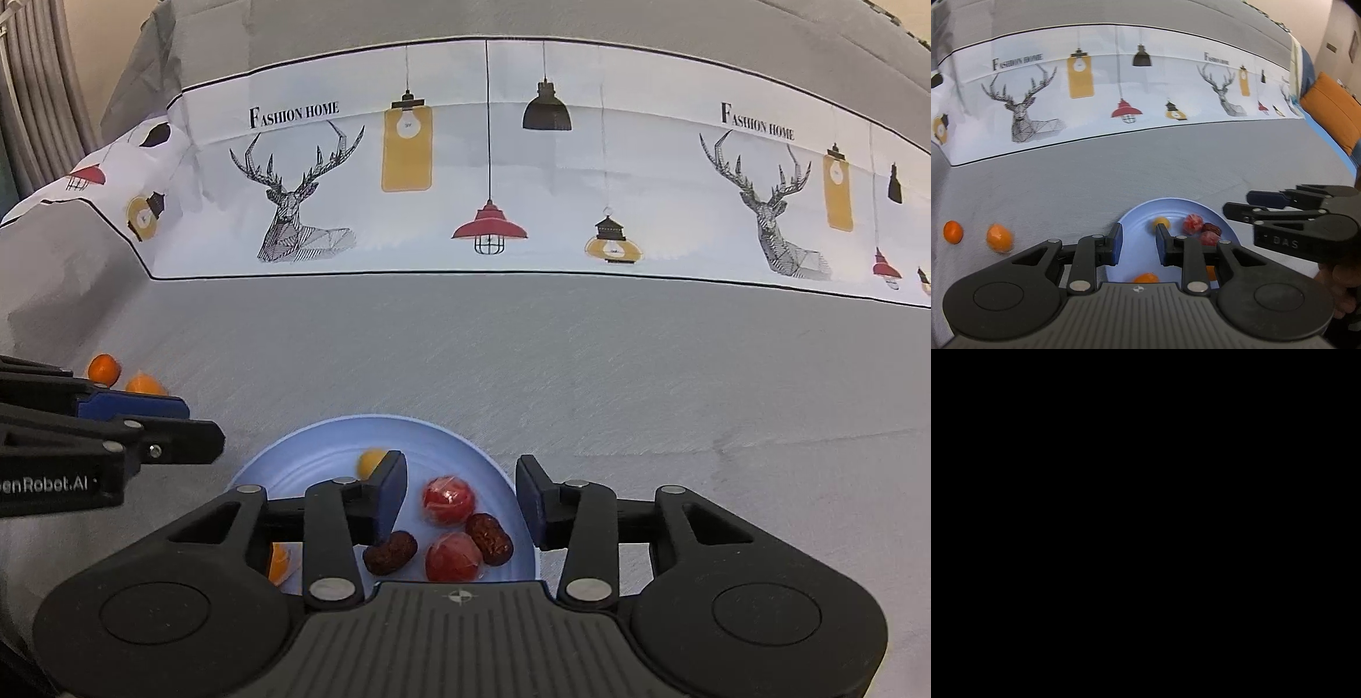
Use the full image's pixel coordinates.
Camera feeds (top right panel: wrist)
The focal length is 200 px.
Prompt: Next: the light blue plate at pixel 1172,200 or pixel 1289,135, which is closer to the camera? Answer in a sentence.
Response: That's the light blue plate at pixel 1172,200.

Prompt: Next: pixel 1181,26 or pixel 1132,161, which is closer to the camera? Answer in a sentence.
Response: That's pixel 1132,161.

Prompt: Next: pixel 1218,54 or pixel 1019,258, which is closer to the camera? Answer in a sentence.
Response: That's pixel 1019,258.

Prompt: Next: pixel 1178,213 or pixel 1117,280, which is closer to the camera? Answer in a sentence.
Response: That's pixel 1117,280.

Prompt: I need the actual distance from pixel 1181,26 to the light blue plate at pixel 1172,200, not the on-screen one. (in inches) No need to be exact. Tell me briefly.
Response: 21 inches or so.

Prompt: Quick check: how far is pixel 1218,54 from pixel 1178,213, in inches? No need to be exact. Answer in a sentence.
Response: The distance is about 24 inches.

